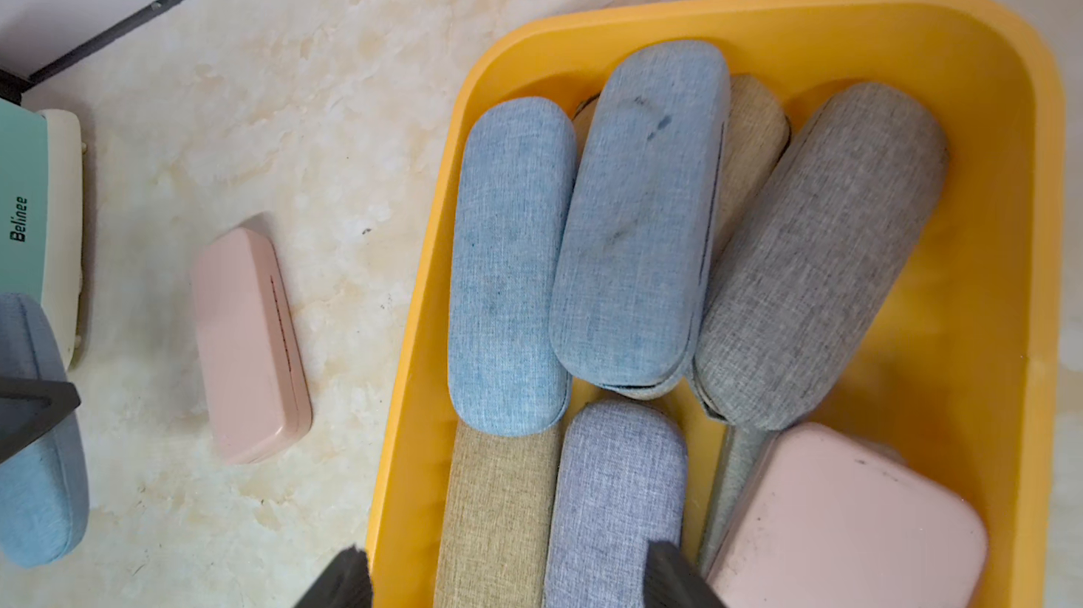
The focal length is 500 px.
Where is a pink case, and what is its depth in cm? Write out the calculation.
Position in the image: (255, 381)
Edge pixels: (224, 235), (268, 456)
Apparent size = sqrt((268 - 224)^2 + (456 - 235)^2) = 225 px
Real size: about 17.2 cm
Distance = focal length * real size / apparent size = 500 * 17.2 / 225 = 38.2 cm
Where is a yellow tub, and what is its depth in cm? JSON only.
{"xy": [945, 388], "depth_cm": 21.2}
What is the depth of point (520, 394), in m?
0.238
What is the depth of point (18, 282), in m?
0.459
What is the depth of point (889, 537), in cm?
18.0
